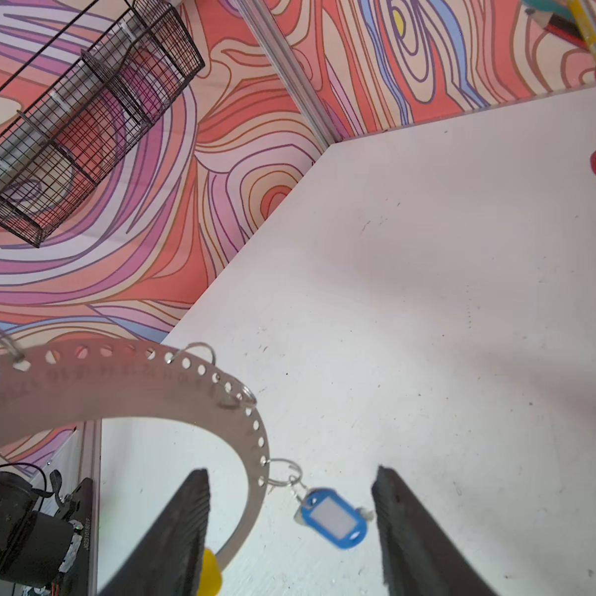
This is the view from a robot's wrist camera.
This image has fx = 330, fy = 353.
<question>So in this frame, is the gripper off to the right or the left of the yellow segment near [211, 578]?</question>
<answer>right</answer>
<question>Assess: does a 1 inch forward motion of the gripper leave the fingertips short of the yellow segment near [211, 578]? (Y/N)</question>
<answer>N</answer>
